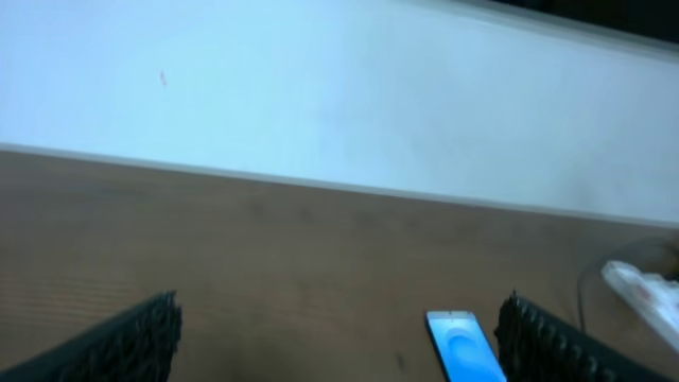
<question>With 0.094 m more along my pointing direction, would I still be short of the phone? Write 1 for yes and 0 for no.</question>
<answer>1</answer>
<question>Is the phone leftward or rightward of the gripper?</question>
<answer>Right.</answer>
